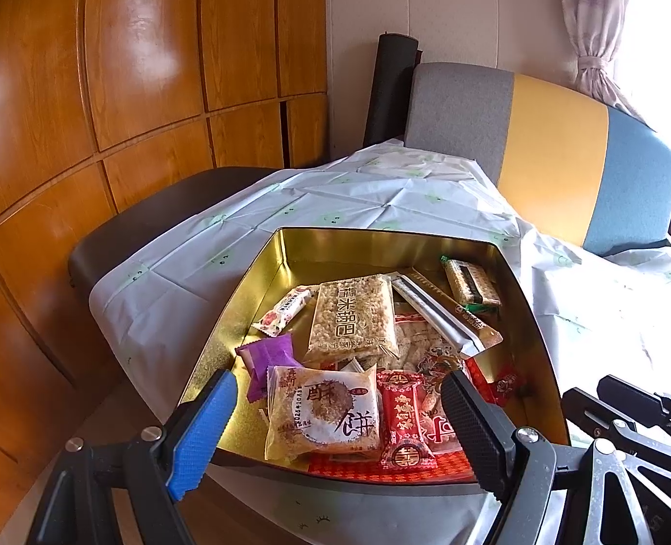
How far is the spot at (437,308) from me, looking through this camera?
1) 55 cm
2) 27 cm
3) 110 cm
2) 27 cm
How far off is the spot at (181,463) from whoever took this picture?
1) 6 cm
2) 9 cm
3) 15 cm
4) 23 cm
1) 6 cm
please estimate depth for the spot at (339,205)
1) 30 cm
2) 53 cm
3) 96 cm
2) 53 cm
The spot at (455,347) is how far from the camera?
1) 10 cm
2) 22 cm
2) 22 cm
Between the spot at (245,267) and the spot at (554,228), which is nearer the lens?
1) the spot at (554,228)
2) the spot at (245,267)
2) the spot at (245,267)
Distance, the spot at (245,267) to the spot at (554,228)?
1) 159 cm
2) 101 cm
2) 101 cm
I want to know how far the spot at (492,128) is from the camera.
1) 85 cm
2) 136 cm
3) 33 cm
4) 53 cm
1) 85 cm
